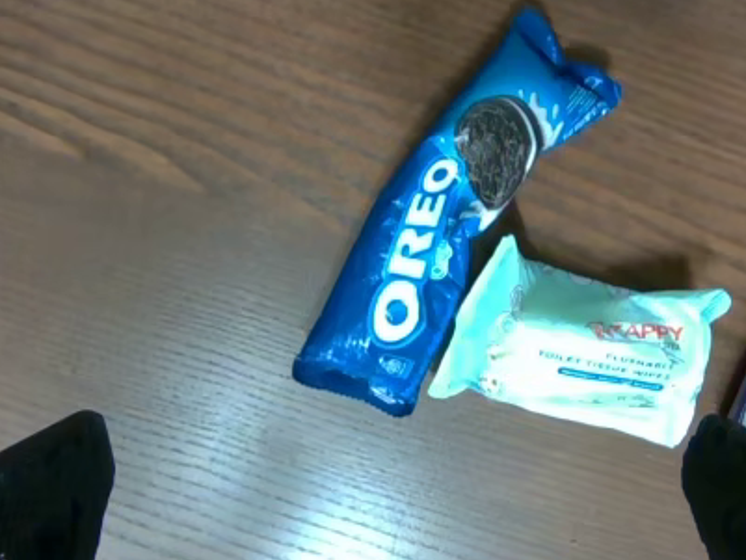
Would the pale green tissue pack seen at (583, 350) remain out ahead of the end effector after it moves 0.068m forward? Yes or no? Answer: Yes.
Does the direction the gripper faces take it within 0.03m of the blue Oreo pack seen at (536, 95)? Yes or no? Answer: No.
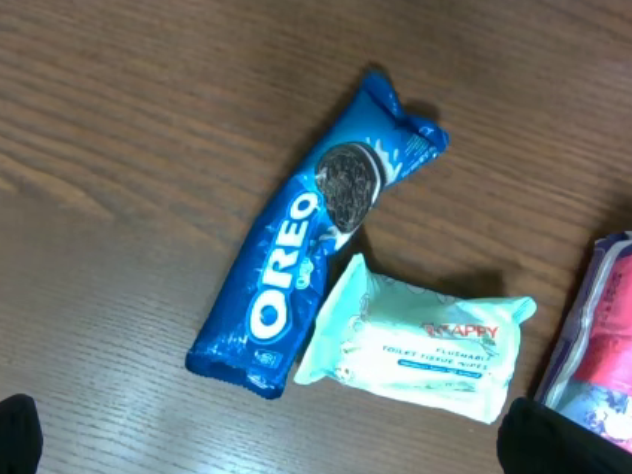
Would the pale green tissue pack seen at (418, 346) remain out ahead of the end effector after it moves 0.06m forward? Yes or no? Answer: Yes.
Does the direction the gripper faces take it within 0.038m of the blue Oreo pack seen at (380, 142)? Yes or no? Answer: No.
